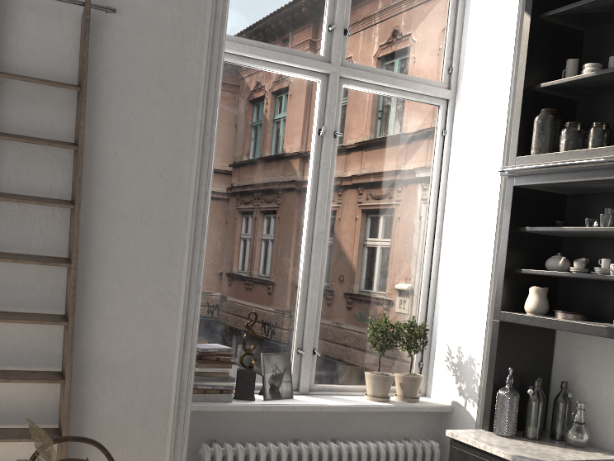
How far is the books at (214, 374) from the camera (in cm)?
396.4
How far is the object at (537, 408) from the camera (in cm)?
384.1
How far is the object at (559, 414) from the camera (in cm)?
376.8
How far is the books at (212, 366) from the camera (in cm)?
396.3
